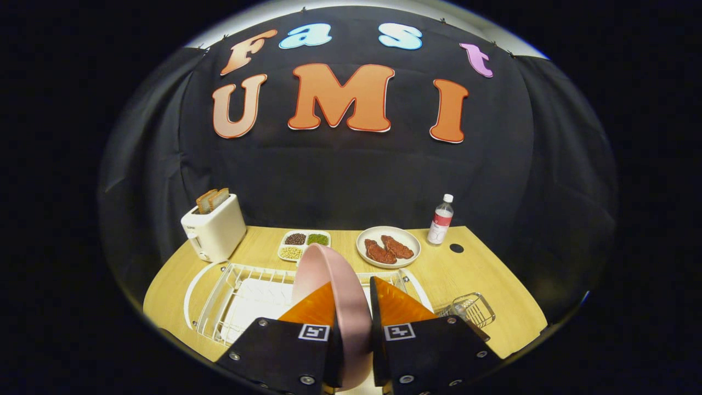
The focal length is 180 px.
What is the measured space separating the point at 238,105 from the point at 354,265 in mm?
751

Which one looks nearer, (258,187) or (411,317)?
(411,317)

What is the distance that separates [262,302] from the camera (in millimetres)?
281

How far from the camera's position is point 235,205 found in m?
0.454

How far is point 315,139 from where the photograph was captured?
1.799 ft

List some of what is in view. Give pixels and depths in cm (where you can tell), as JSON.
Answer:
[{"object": "white wire dish rack", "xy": [235, 297]}, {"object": "white toaster", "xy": [215, 230], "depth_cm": 34.4}, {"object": "small wire basket", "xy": [472, 308]}, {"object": "water bottle", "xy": [441, 220]}, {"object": "pink plate", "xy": [323, 274]}, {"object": "wooden table", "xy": [493, 274], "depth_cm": 38.0}]

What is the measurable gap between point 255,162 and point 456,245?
79.7 centimetres

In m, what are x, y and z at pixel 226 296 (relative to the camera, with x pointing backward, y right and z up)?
(-0.260, -0.279, -0.227)

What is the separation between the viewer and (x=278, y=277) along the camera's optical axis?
36.2 cm

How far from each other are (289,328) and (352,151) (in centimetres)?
57.8

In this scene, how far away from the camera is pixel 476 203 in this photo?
26.32 inches

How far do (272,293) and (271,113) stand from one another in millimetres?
616

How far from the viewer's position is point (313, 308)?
9.0 centimetres

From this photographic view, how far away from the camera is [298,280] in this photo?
0.209 meters

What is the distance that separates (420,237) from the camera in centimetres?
59.1

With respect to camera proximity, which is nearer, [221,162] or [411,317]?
[411,317]

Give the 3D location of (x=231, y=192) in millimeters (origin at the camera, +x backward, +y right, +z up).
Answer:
(-632, -529, 61)
